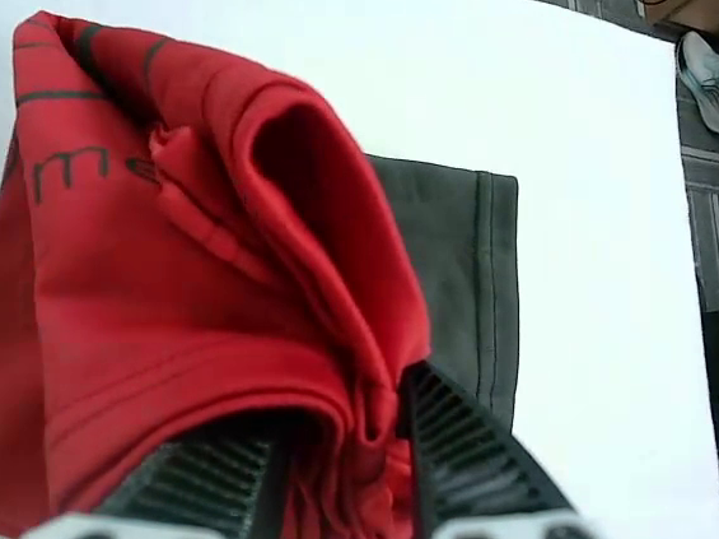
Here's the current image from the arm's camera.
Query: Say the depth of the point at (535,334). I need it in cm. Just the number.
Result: 32.1
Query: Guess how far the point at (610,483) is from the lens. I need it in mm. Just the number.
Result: 316
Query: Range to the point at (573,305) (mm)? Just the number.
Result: 334
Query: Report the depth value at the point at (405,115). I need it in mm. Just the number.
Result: 323
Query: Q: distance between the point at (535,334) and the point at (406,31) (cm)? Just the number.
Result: 18.9
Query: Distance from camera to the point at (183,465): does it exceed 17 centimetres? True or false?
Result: False.
